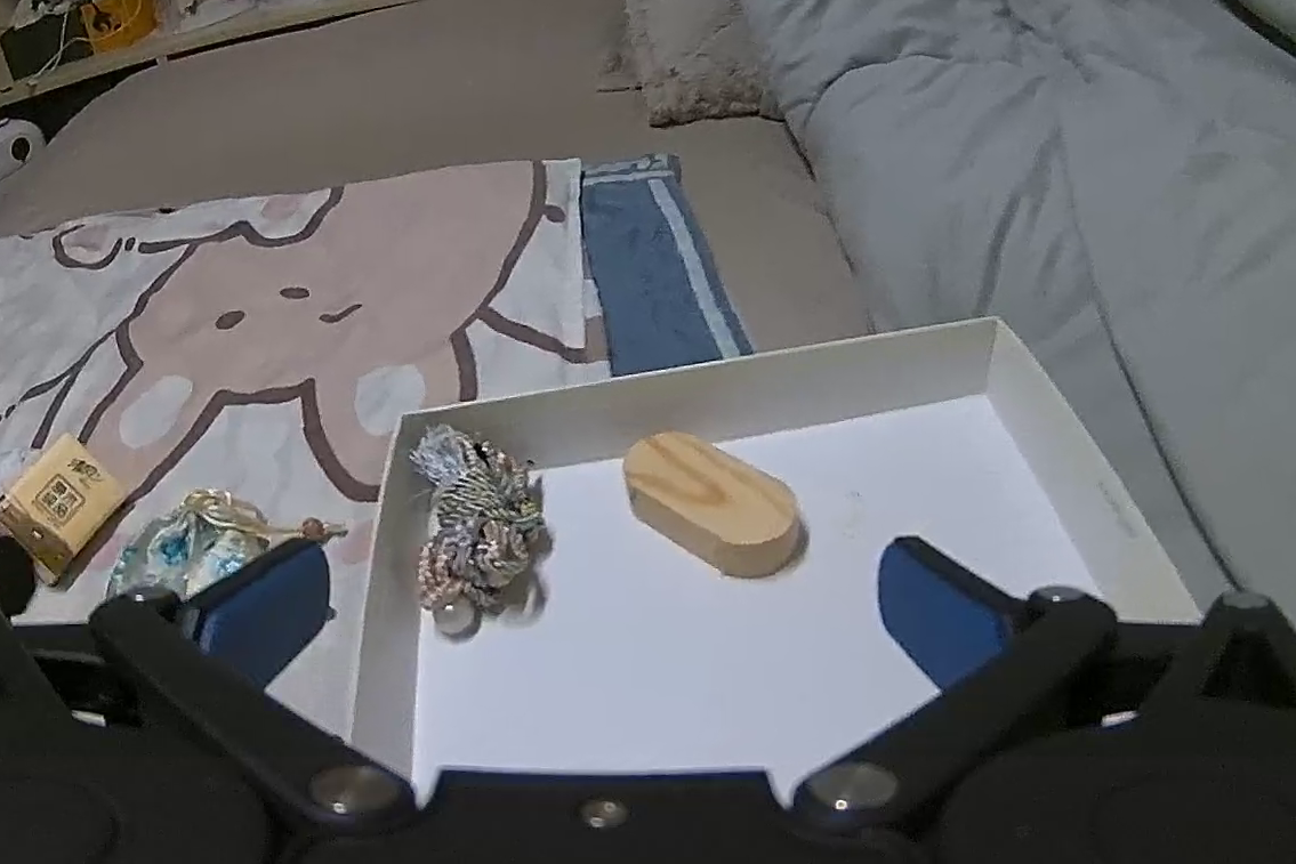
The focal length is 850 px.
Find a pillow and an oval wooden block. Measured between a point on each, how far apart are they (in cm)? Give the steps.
Pillow: pixel (685, 23), depth: about 78.7 cm
Oval wooden block: pixel (714, 508), depth: about 36.9 cm
Gap in the image plane: about 38.1 cm
Depth gap = 78.7 - 36.9 = 41.8 cm
Total distance = sqrt(gap in the image plane^2 + depth gap^2) = sqrt(38.1^2 + 41.8^2) = 56.6 cm
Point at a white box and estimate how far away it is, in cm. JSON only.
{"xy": [1021, 366], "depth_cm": 38.7}
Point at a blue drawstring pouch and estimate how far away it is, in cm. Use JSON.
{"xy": [188, 554], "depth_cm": 38.5}
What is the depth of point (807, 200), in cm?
66.1
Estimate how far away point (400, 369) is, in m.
0.507
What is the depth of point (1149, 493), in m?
0.310
